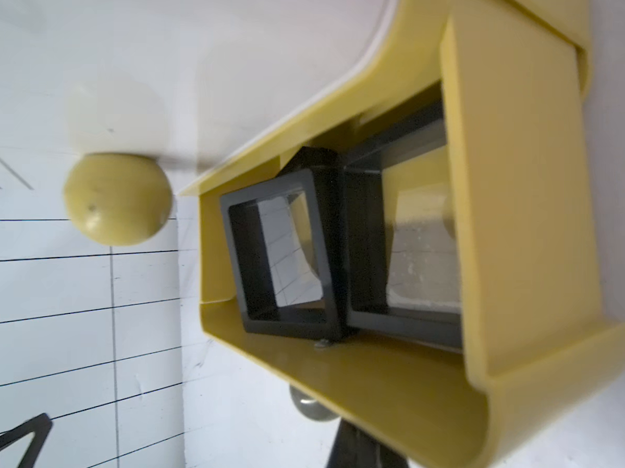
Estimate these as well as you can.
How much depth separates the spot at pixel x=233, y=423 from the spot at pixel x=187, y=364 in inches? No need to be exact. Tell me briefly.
by 8 inches
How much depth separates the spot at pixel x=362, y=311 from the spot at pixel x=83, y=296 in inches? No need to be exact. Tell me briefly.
by 19 inches
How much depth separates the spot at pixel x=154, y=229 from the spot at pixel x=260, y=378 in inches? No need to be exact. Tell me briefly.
by 8 inches
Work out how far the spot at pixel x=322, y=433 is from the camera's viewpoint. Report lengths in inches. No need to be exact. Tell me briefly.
About 9 inches from the camera.
